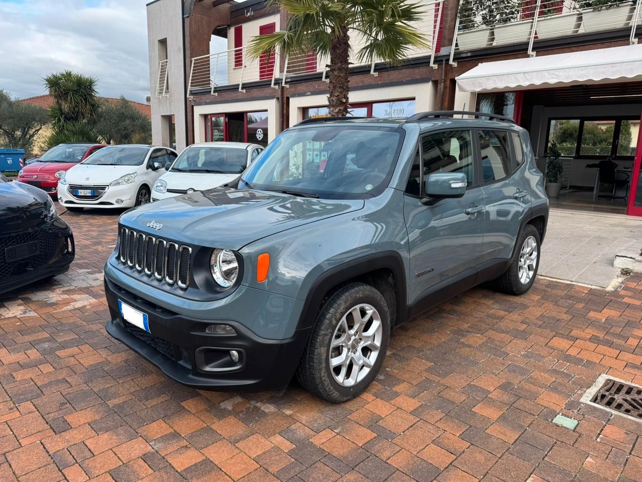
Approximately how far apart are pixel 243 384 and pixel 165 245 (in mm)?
910

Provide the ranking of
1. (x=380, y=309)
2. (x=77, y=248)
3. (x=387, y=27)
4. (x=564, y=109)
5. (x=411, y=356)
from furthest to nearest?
(x=564, y=109), (x=387, y=27), (x=77, y=248), (x=411, y=356), (x=380, y=309)

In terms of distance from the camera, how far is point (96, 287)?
502 centimetres

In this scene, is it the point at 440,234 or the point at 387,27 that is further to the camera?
the point at 387,27

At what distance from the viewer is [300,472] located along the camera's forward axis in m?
2.30

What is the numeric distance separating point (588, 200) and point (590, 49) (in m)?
5.02

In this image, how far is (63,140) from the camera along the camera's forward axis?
22.7 metres

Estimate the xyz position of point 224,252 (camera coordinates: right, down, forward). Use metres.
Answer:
(-0.51, 0.06, 2.48)

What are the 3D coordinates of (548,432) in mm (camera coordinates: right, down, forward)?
(1300, 1091, 2648)

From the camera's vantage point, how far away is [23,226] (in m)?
4.32

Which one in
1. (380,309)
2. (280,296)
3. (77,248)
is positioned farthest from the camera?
(77,248)

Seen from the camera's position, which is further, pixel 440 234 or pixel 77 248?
pixel 77 248

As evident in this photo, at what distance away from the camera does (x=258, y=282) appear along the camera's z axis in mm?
2395

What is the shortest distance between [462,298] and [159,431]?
3.29 metres

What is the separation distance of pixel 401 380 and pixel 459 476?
0.93 metres

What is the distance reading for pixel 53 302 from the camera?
457 cm

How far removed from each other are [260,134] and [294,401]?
1452 cm

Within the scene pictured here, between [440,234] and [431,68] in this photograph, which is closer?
[440,234]

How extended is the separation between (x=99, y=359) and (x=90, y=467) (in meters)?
1.23

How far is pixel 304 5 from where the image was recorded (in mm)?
7762

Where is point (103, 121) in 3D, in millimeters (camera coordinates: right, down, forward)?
(-14341, -7890, 30625)

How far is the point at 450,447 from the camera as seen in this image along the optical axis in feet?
8.22

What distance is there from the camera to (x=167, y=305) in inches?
99.5
